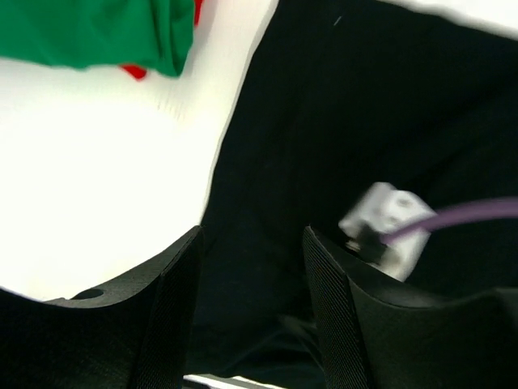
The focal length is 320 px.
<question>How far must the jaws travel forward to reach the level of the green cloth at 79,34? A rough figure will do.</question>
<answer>Estimated 16 cm.</answer>
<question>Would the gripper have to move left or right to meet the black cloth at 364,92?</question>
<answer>Going by the photo, right.</answer>
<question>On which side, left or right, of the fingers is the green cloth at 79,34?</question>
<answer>Left, that's it.</answer>
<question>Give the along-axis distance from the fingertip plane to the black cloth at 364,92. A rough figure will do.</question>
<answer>19 cm from the fingertips.</answer>
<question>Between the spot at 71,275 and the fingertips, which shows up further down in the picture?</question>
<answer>The spot at 71,275 is further down in the picture.</answer>
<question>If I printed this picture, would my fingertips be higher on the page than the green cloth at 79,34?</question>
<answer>No.</answer>
